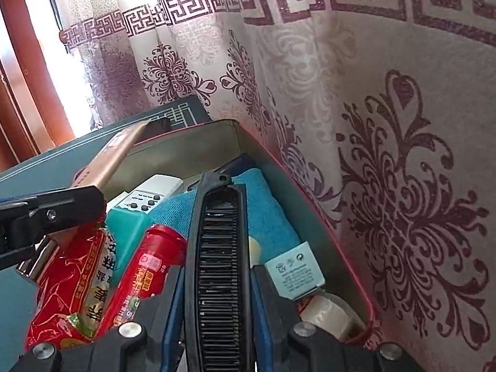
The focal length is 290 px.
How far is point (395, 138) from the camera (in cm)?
10.5
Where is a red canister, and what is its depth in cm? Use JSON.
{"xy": [162, 247], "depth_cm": 16.0}
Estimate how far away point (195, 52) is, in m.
0.330
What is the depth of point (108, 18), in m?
0.463
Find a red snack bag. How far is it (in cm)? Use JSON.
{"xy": [74, 281], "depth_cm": 13.4}
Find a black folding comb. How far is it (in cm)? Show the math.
Position in the image: (217, 269)
Edge pixels: (185, 279), (249, 276)
Span in the image = √((249 − 185)² + (279 − 276)²) = 64 px
Physical span ≈ 2.5 cm
Depth = focal length × physical span ÷ span in the image = 290 × 2.5 ÷ 64 = 11.3 cm
